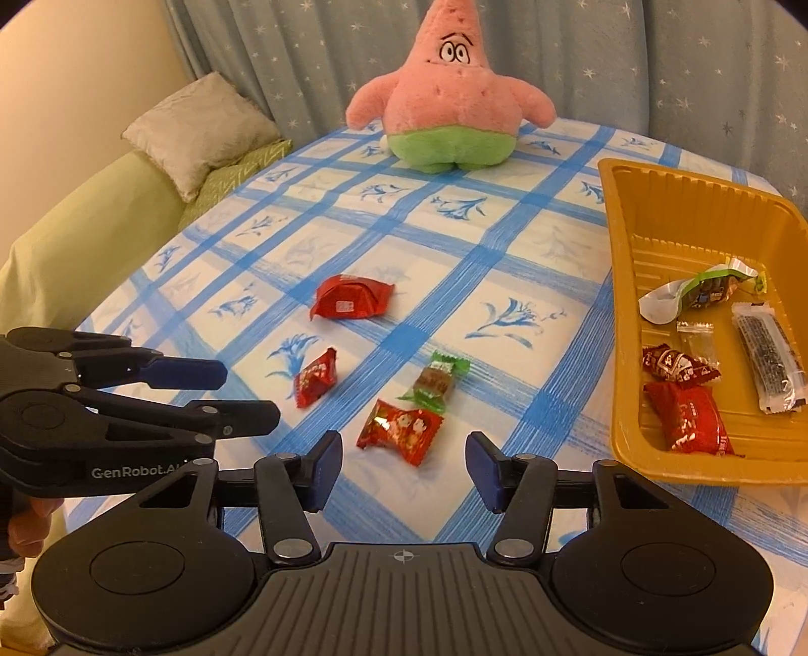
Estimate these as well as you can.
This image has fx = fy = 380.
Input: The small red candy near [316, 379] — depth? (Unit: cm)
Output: Roughly 24.6cm
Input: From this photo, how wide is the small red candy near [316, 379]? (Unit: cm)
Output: Roughly 2.2cm
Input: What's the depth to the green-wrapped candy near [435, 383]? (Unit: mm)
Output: Roughly 226mm
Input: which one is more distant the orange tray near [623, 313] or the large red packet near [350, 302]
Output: The large red packet
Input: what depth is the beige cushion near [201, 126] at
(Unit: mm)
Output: Roughly 962mm
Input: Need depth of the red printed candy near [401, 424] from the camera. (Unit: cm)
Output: Roughly 20.7cm
